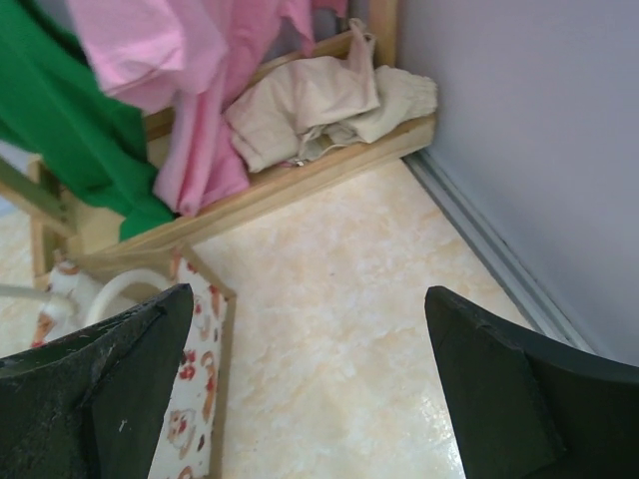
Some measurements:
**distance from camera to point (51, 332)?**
36.7 centimeters

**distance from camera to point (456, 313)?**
11.9 centimeters

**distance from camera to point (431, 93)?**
49.5 centimeters

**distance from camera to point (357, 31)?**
53.3 centimeters

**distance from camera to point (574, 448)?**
6.7 centimeters

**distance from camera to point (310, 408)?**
43.2 centimeters

